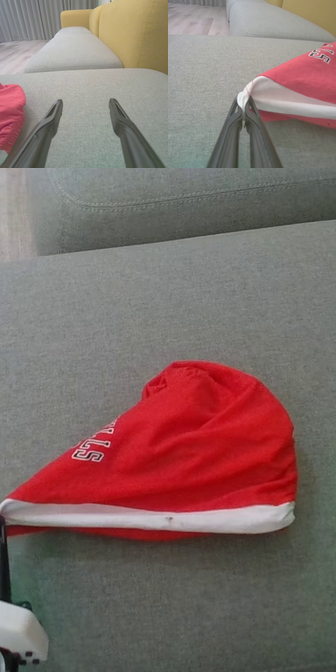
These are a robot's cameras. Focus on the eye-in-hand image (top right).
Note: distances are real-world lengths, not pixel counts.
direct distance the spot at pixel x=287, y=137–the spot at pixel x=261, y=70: 11.7 cm
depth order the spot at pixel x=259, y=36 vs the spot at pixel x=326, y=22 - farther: the spot at pixel x=326, y=22
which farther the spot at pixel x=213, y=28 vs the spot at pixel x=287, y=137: the spot at pixel x=213, y=28
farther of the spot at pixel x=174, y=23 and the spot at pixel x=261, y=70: the spot at pixel x=174, y=23
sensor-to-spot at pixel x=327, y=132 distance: 13.7 cm
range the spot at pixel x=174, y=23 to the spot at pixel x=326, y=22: 177.8 cm
